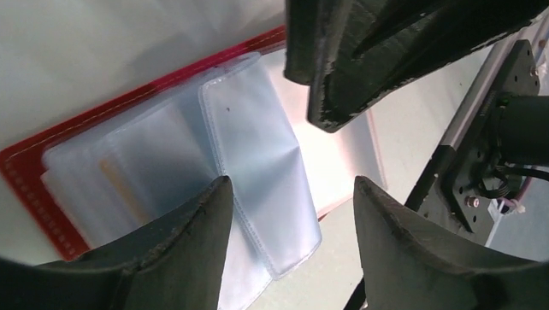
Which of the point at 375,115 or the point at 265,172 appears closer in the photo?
the point at 265,172

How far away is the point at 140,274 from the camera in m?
0.064

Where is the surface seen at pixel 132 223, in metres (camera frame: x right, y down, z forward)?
(-0.050, 0.024, 0.133)

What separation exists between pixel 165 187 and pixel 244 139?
37 mm

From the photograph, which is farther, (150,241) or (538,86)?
(538,86)

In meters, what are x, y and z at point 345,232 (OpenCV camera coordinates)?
(0.045, 0.049, 0.230)

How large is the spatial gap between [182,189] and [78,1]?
7.7 centimetres

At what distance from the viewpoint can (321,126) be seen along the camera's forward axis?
0.434 feet

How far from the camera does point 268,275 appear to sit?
0.167m

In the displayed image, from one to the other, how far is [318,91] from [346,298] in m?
0.168

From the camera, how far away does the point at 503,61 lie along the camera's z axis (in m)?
0.337

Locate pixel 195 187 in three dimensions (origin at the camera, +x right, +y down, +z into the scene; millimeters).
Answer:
(-30, 12, 145)

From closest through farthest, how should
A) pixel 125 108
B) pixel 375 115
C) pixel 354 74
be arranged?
pixel 354 74 → pixel 125 108 → pixel 375 115

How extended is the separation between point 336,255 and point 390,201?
125 mm

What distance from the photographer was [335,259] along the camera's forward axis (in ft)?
0.744

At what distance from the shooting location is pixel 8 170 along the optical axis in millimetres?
125

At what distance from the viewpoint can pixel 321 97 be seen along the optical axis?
0.119 meters

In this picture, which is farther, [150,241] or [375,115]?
[375,115]

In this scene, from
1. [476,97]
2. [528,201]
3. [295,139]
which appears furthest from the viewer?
[528,201]

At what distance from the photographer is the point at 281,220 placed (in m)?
0.167

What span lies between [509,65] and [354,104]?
294 millimetres

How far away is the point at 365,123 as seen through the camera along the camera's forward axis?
8.20 inches

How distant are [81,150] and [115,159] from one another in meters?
0.010
